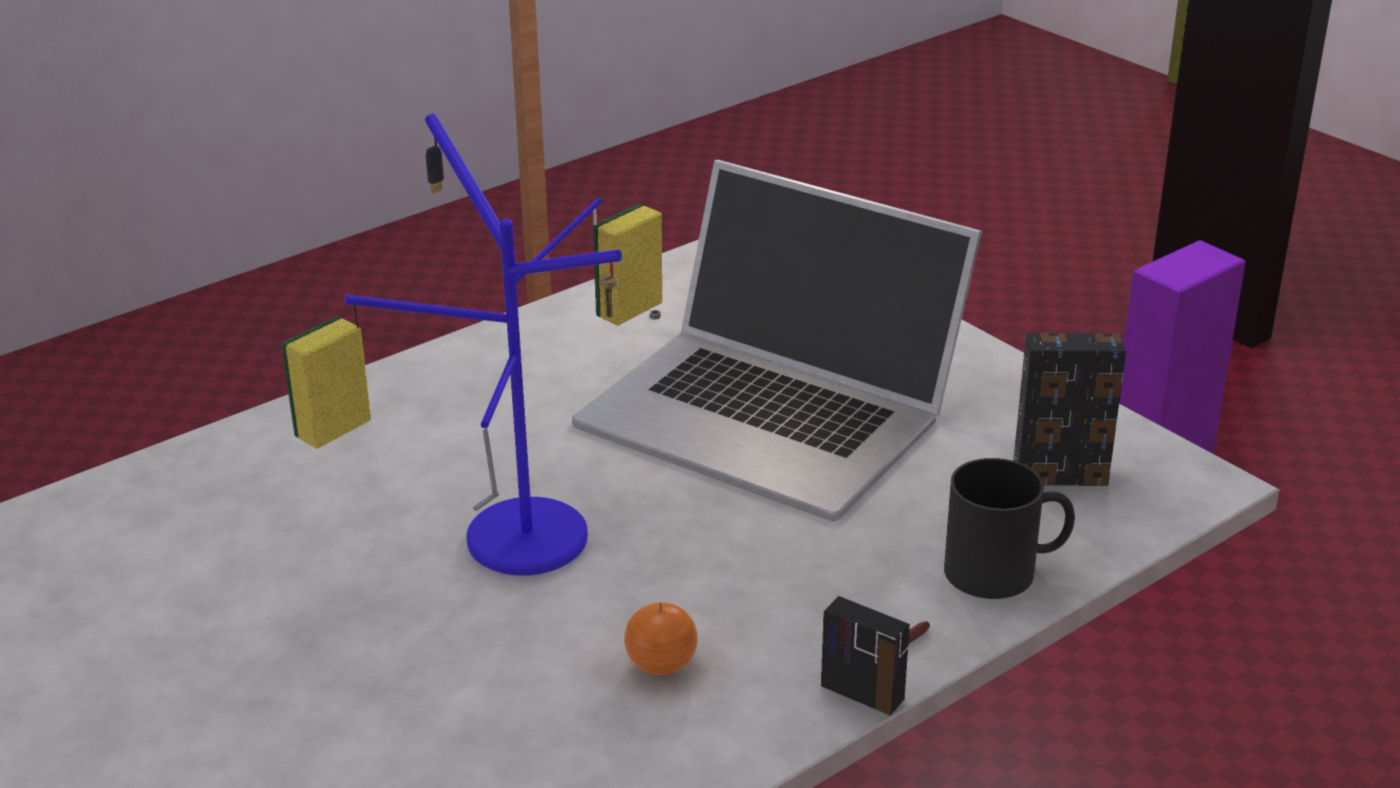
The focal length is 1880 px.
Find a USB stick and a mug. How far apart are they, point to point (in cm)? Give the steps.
USB stick: pixel (434, 168), depth ≈ 187.4 cm
Mug: pixel (994, 536), depth ≈ 182.5 cm
Difference across the image ≈ 66.1 cm
Depth difference = 187.4 − 182.5 = 4.9 cm
Distance = √(difference across the image² + depth difference²) = √(66.1² + 4.9²) = 66.3 cm
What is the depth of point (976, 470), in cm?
188.7
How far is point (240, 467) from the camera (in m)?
2.070
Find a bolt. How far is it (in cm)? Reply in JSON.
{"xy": [609, 285], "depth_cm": 172.4}
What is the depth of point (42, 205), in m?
3.955
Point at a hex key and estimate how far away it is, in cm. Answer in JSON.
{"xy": [491, 473], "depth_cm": 175.0}
